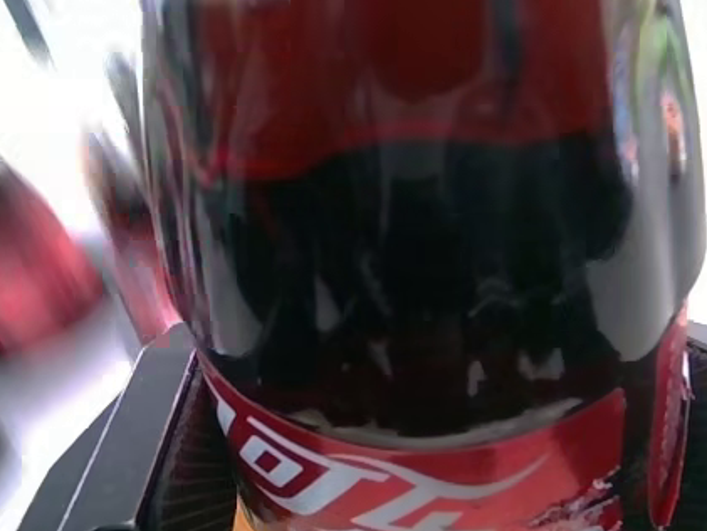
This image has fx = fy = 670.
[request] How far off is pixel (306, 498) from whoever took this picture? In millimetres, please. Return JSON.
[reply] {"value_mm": 61}
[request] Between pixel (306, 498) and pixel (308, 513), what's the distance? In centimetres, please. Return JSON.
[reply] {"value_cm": 0.2}
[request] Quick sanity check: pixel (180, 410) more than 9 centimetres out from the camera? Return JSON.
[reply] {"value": false}
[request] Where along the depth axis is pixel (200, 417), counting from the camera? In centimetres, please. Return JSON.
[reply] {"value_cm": 6.8}
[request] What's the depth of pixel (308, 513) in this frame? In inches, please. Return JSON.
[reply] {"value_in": 2.4}
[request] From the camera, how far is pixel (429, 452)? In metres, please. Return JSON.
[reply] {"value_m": 0.055}
